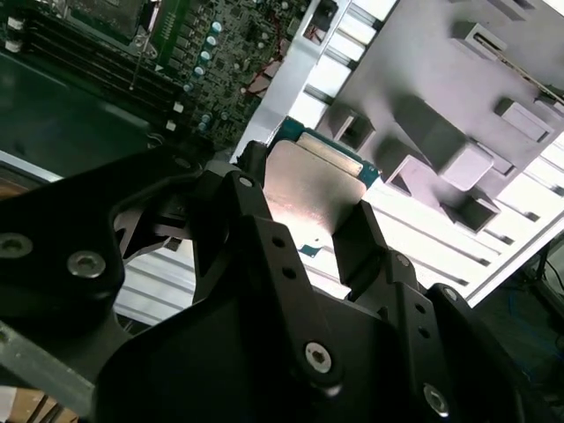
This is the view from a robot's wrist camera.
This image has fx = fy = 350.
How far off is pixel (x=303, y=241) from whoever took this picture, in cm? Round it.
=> 16 cm
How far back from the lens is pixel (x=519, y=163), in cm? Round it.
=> 37 cm
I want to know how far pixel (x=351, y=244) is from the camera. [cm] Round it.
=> 14 cm
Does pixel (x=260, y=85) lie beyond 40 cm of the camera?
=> nope
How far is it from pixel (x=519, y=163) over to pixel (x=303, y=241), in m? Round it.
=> 0.33 m
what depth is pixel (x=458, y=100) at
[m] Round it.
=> 0.34 m
